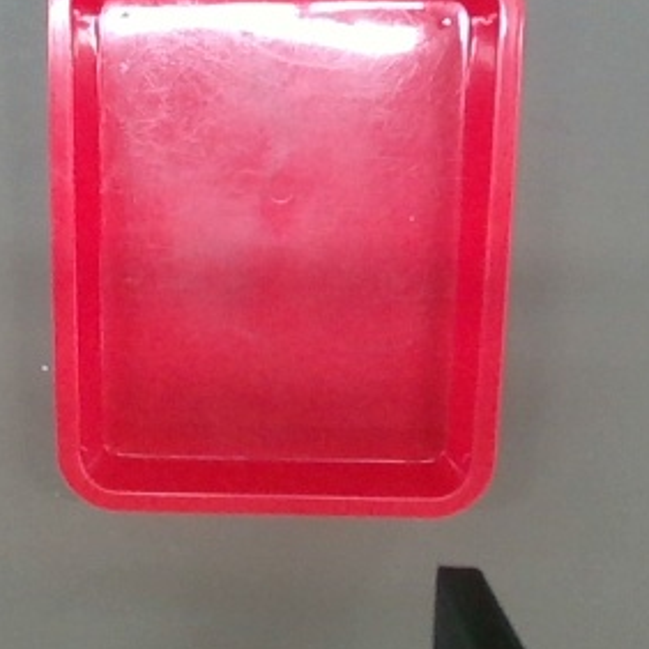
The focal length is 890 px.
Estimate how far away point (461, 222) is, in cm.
53.7
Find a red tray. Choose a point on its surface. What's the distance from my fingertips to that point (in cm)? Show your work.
Where the fingertips would meet: pixel (181, 585), depth ≈ 16.4 cm
Red tray: pixel (284, 120), depth ≈ 53.1 cm
Forward = object depth − fingertip depth = 53.1 − 16.4 = 36.7 cm
Right of the fingertips ≈ 3.7 cm
Down from the fingertips ≈ -14.3 cm
Distance = √(forward² + right² + down²) = √(36.7² + 3.7² + (-14.3)²) = 39.6 cm
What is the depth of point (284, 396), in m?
0.559
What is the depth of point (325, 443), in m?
0.563
